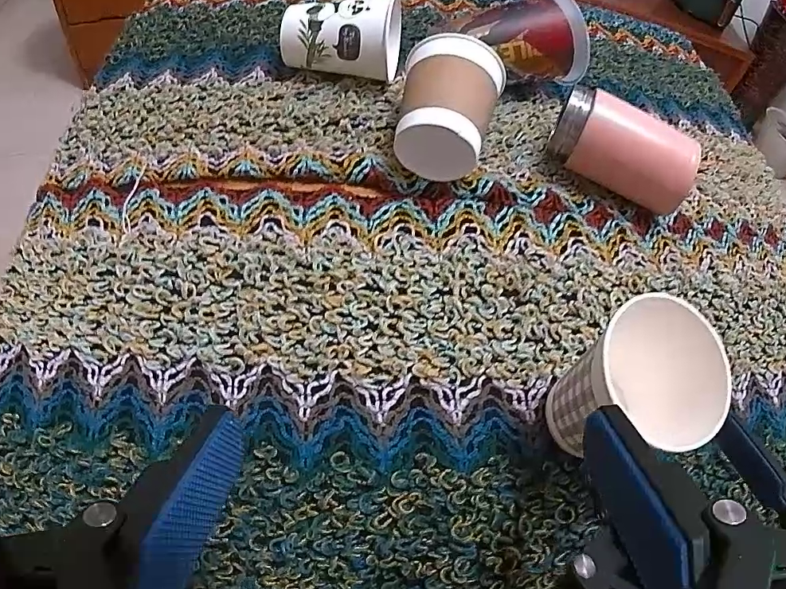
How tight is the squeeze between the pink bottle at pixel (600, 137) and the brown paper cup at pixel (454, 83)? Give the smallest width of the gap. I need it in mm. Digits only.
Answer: 44
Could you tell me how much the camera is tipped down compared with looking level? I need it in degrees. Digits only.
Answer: 62
